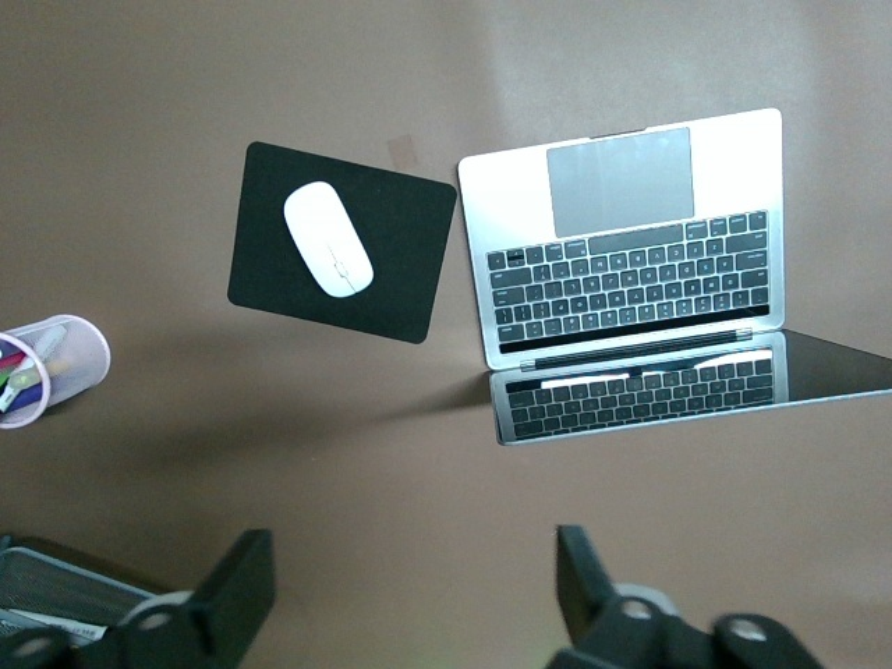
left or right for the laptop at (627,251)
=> right
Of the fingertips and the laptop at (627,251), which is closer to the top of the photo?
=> the laptop at (627,251)
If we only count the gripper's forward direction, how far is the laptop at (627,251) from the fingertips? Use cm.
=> 37.2
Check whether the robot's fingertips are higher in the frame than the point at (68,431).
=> no
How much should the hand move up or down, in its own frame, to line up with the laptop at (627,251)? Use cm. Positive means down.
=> -11.7
